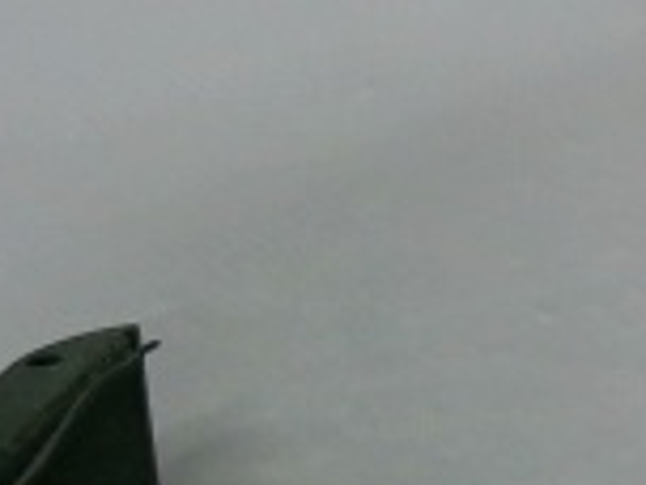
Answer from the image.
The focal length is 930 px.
<question>Depth-wise, which is further back, the spot at (78, 461) or the spot at (231, 151)?</question>
<answer>the spot at (231, 151)</answer>
<question>Depth-wise, which is further back, the spot at (44, 410) or the spot at (499, 410)?</question>
<answer>the spot at (499, 410)</answer>
<question>Depth-wise, which is further back, the spot at (405, 19) or the spot at (61, 406)?</question>
<answer>the spot at (405, 19)</answer>
<question>Distance between the spot at (405, 19) and the spot at (418, 189) please
[cm] No need to be exact.</question>
<answer>3 cm</answer>
<question>How far away does the spot at (418, 189) sit from the point where this was shot? [cm] No need to be exact.</question>
<answer>12 cm</answer>
